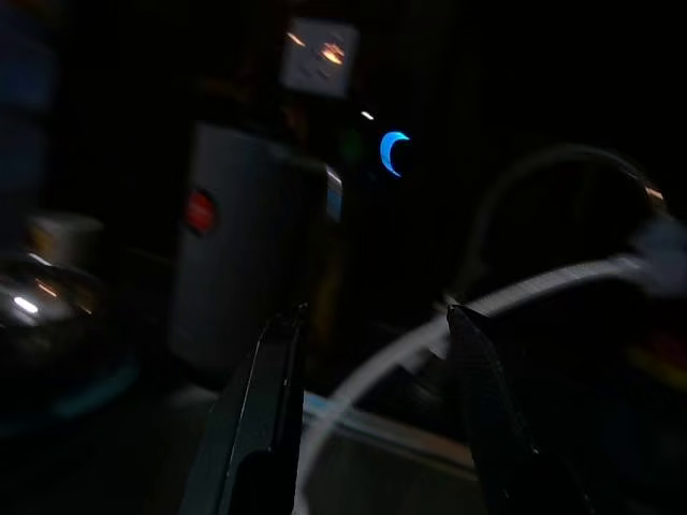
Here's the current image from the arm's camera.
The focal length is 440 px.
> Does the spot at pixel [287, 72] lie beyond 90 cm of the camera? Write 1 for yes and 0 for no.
0
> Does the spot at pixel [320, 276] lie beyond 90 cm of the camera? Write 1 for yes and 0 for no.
0
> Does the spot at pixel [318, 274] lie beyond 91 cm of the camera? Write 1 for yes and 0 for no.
0
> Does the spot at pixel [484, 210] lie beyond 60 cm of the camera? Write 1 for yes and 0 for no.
0
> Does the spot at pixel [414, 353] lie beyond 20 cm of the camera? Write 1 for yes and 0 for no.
1
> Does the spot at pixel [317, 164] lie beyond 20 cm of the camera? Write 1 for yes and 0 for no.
1
